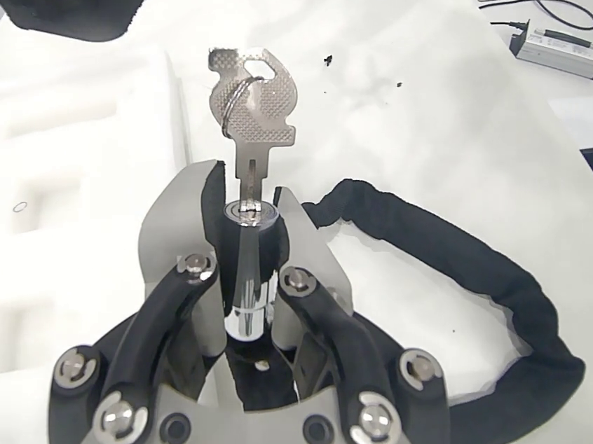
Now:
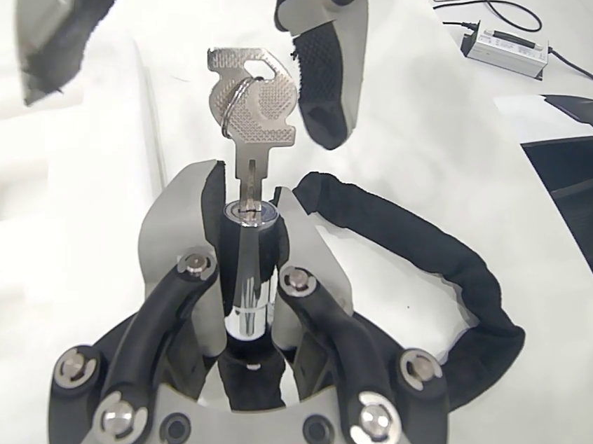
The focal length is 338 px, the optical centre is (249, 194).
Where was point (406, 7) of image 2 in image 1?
[444, 5]
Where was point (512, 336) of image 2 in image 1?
[569, 368]
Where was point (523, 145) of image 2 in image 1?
[582, 151]
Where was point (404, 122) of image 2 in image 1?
[447, 128]
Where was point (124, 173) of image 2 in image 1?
[153, 183]
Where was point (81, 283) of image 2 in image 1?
[108, 294]
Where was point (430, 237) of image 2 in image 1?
[477, 254]
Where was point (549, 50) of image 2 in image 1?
out of view
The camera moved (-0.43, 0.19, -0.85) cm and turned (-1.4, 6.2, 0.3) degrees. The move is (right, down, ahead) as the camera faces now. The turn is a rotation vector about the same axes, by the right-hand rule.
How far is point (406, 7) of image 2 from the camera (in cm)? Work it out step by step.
Match in image 1: (444, 5)
Lens distortion: too large to triangulate
Depth ~ 39.4 cm
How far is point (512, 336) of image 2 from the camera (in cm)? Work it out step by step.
Match in image 1: (569, 368)
Lens distortion: too large to triangulate
Depth ~ 19.3 cm
